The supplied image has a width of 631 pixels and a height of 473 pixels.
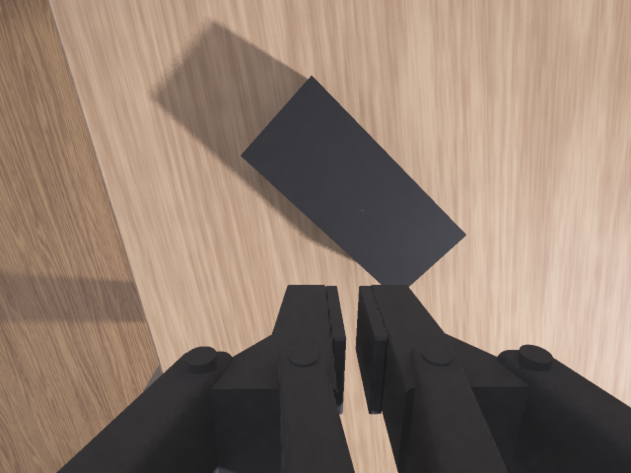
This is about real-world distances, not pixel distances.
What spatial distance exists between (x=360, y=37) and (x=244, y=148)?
6.1 centimetres

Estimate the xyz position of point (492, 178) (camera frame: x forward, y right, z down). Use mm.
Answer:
(162, 75, -24)

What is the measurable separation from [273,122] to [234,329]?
99mm

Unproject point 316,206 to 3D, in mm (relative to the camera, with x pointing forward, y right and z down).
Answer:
(142, 1, -11)

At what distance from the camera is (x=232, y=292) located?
176mm

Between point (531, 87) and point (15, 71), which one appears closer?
point (531, 87)

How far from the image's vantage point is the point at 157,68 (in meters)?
0.147

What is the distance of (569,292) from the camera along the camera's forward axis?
0.179 m

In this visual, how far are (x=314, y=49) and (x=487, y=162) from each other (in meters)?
0.084

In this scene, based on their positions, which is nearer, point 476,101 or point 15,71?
point 476,101

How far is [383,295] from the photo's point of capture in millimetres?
82

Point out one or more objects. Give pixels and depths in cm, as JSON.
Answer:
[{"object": "block", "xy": [352, 188], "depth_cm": 14.0}]

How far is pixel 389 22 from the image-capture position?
0.144 metres

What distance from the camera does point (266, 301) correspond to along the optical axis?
17.7 cm

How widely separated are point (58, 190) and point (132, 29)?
84.3cm

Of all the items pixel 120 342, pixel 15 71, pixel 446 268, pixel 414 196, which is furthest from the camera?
pixel 120 342

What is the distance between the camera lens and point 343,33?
0.475ft

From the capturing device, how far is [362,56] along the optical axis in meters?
0.147
